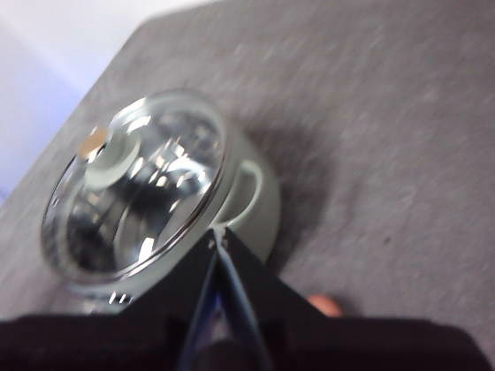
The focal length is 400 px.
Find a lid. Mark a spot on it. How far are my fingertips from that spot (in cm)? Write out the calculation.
Where the fingertips would meet: pixel (218, 238), depth ≈ 13.4 cm
Lid: pixel (138, 180), depth ≈ 49.8 cm
Forward = object depth - fingertip depth = 49.8 - 13.4 = 36.4 cm
Right of the fingertips ≈ -10.1 cm
Down from the fingertips ≈ -0.2 cm
Distance = √(forward² + right² + down²) = √(36.4² + (-10.1)² + (-0.2)²) = 37.8 cm
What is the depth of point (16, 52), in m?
1.367
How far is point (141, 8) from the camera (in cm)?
105.6
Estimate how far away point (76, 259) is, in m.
0.418
